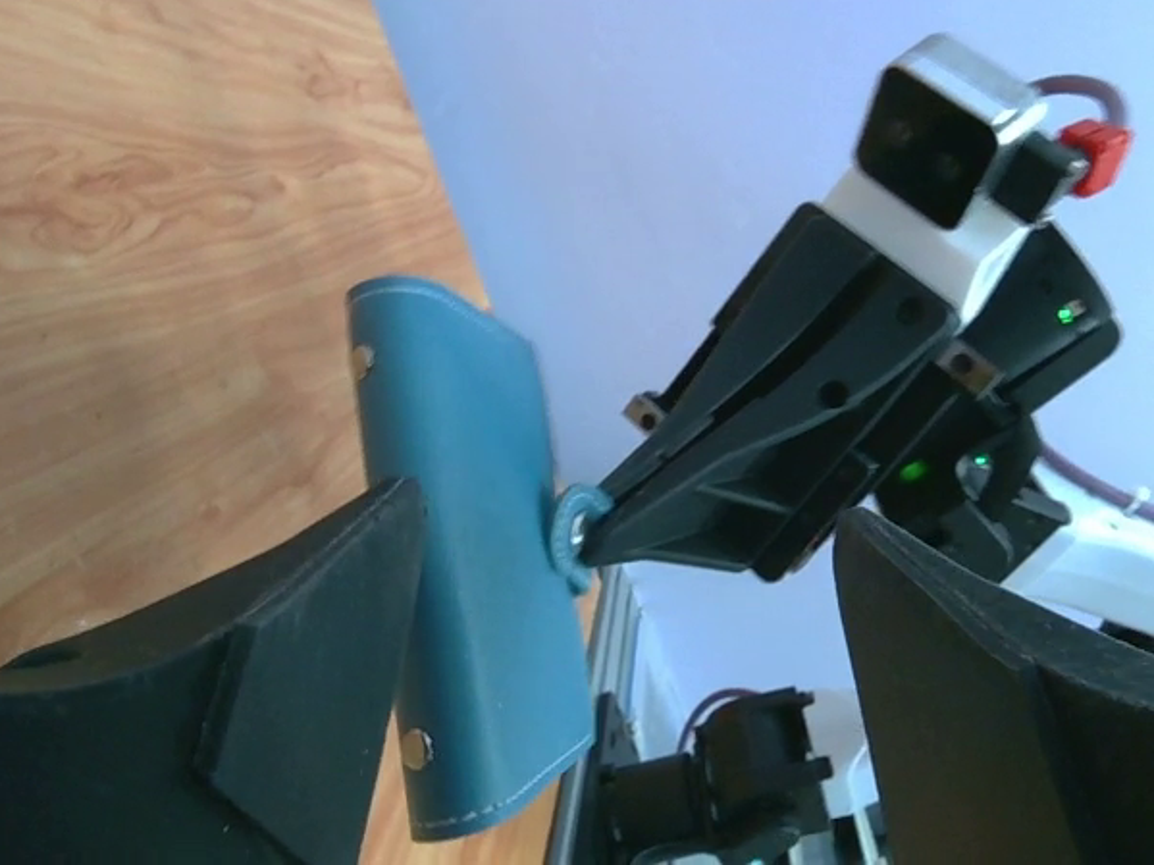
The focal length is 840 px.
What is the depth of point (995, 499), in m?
0.337
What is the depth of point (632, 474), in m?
0.206
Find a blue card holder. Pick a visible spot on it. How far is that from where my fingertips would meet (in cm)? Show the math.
Where the fingertips would meet: at (633, 515), depth ≈ 14.9 cm
Blue card holder: at (494, 702), depth ≈ 15.2 cm
Forward = object depth - fingertip depth = 15.2 - 14.9 = 0.3 cm
Right of the fingertips ≈ -2.5 cm
Down from the fingertips ≈ 3.5 cm
Total distance = √(forward² + right² + down²) = √(0.3² + (-2.5)² + 3.5²) = 4.3 cm
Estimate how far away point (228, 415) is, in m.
0.303
